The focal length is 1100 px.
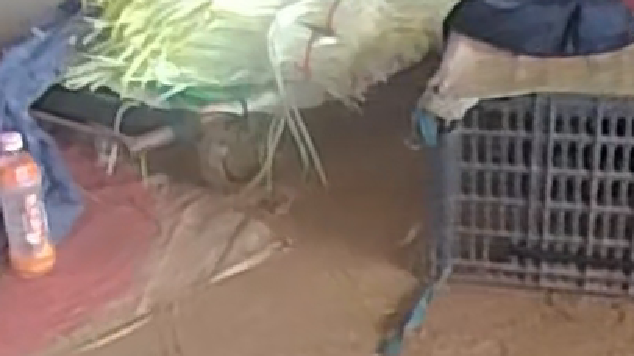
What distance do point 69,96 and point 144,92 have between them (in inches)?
6.22

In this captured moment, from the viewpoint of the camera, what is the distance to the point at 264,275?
168.0 centimetres

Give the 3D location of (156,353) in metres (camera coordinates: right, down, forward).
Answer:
(-0.220, 0.242, 1.526)

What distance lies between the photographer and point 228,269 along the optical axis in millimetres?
1716

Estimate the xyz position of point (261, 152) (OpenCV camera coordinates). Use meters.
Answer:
(-0.095, -0.044, 1.886)

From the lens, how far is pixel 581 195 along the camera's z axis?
153.7cm

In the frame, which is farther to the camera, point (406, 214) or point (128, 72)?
point (128, 72)

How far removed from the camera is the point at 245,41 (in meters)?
1.888

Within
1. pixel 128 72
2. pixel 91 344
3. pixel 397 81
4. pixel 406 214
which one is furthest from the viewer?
pixel 397 81

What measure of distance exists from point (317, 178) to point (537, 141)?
0.458 m

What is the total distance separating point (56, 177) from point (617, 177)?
3.054 feet

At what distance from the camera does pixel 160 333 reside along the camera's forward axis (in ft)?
5.118

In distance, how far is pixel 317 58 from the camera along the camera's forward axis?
1884 millimetres

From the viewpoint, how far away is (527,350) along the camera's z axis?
145.4 centimetres

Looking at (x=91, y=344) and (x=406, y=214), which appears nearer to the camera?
(x=91, y=344)

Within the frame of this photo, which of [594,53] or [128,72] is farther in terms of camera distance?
[128,72]

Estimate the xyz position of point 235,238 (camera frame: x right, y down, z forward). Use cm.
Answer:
(-13.1, 9.6, 176.2)

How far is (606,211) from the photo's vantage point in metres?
1.542

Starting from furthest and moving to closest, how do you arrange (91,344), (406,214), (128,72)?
(128,72), (406,214), (91,344)

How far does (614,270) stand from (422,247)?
282mm

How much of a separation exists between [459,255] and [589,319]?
8.28 inches

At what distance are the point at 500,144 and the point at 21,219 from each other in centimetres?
72.2

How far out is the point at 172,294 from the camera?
1.639m
